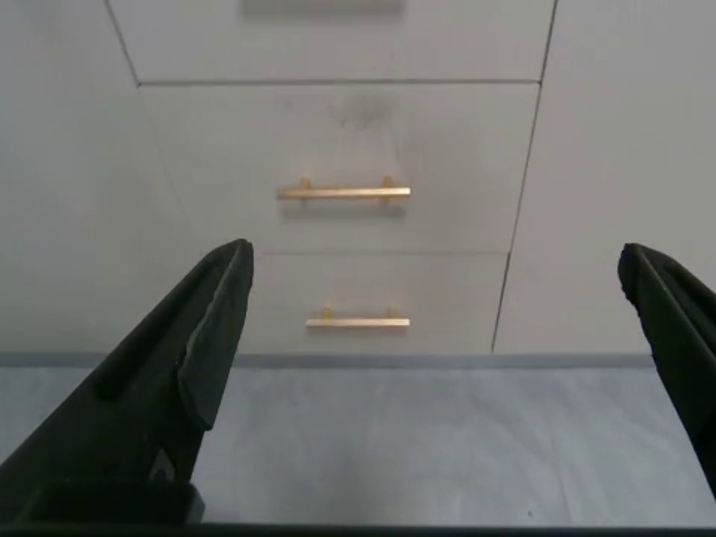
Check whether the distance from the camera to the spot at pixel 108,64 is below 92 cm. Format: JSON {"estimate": true}
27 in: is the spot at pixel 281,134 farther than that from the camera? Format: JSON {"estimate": false}
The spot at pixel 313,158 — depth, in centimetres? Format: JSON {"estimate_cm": 56.8}
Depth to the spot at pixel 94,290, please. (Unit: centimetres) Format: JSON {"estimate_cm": 76.2}
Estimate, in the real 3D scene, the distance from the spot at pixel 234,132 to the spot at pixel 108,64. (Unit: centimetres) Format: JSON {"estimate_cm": 13.2}
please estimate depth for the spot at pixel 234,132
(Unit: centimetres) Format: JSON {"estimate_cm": 54.9}
